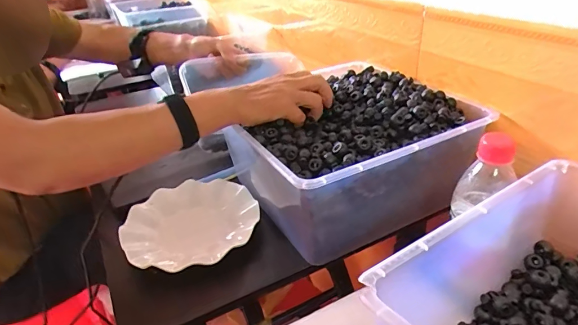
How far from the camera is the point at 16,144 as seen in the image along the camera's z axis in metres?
0.418

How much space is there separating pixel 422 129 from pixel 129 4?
120.0 centimetres

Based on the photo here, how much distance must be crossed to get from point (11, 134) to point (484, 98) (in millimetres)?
569

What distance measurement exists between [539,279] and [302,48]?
81.3cm

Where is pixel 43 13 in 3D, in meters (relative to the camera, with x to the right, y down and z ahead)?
(-0.502, -0.305, 0.816)

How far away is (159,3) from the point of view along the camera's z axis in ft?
4.330

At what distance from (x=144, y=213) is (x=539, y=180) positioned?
492 mm

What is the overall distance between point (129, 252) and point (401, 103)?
0.397 metres

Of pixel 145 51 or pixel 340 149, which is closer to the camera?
pixel 340 149

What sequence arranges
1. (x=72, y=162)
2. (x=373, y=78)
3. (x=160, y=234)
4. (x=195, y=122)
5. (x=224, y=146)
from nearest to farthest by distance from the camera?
(x=72, y=162)
(x=195, y=122)
(x=160, y=234)
(x=373, y=78)
(x=224, y=146)

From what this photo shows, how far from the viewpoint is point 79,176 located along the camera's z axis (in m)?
0.453

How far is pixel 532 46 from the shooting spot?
1.466 ft

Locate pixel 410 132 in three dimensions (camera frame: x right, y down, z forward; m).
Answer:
(0.148, -0.036, 0.485)

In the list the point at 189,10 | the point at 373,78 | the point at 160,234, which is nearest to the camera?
the point at 160,234

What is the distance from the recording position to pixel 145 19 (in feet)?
3.564

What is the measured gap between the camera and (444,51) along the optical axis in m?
0.550

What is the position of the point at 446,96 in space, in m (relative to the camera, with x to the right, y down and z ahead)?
(0.215, -0.090, 0.545)

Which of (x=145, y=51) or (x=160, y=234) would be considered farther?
(x=145, y=51)

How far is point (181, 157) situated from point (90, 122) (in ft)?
0.863

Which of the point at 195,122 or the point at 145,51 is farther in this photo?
the point at 145,51

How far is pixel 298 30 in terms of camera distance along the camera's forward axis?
985mm

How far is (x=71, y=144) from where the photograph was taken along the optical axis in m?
0.428

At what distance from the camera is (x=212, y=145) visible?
69.1 cm
